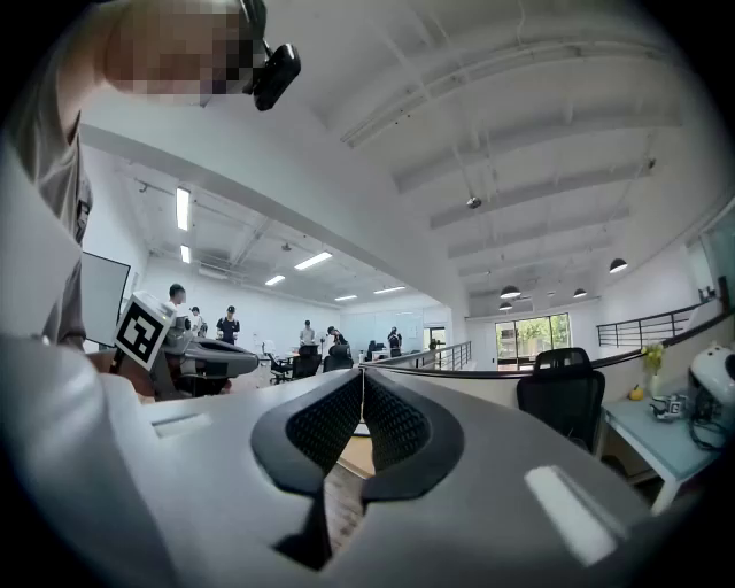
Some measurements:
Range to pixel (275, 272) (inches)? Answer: 236.1 in
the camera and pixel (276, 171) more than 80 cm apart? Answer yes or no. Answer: yes
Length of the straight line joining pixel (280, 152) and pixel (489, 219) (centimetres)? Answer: 419.8 cm
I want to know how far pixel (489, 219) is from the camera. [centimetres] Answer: 334.1 cm
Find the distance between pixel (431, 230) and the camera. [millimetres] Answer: 3803 mm
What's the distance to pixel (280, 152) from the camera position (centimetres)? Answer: 111.5 cm
